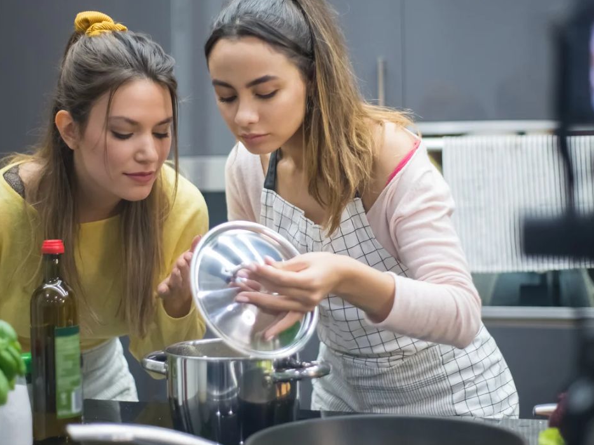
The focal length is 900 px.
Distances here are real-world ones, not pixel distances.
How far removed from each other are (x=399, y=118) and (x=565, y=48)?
1098 millimetres

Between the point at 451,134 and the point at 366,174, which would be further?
the point at 451,134

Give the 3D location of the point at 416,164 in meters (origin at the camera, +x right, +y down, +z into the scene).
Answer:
(0.19, -0.09, 1.41)

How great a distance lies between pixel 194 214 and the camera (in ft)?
5.50

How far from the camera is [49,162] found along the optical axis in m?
1.58

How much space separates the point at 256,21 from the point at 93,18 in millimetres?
372

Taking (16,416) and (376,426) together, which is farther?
(16,416)

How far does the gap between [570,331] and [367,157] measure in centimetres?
112

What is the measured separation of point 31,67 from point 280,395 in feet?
7.10

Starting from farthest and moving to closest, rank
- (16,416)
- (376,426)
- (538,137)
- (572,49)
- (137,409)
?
(538,137) → (137,409) → (16,416) → (376,426) → (572,49)

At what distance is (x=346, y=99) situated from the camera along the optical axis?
4.77ft

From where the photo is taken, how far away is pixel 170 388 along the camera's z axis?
3.36 feet

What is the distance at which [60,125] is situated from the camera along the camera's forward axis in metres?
1.53

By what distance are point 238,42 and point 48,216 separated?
1.51 ft

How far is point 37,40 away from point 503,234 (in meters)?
1.59

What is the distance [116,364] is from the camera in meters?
1.78

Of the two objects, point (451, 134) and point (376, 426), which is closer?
point (376, 426)

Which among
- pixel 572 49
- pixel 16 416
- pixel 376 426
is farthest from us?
pixel 16 416

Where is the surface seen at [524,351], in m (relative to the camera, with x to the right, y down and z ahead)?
(0.61, 0.35, 2.42)

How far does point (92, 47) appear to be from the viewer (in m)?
1.51

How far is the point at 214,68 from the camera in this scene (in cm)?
137

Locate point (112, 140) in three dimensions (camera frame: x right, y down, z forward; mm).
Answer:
(-296, -132, 1441)

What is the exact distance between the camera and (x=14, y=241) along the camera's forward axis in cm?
152
